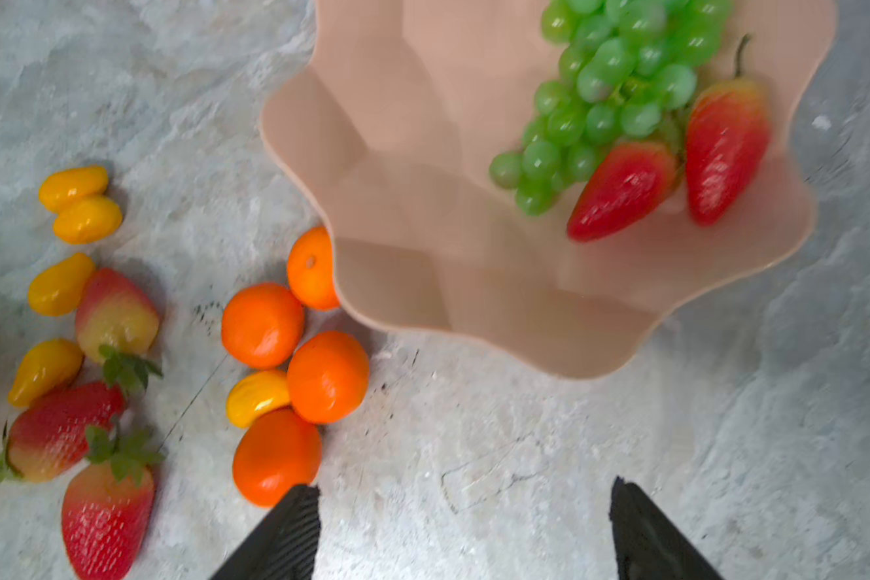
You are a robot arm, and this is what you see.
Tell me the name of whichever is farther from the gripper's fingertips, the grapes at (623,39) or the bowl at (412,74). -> The bowl
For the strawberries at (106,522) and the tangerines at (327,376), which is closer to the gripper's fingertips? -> The tangerines
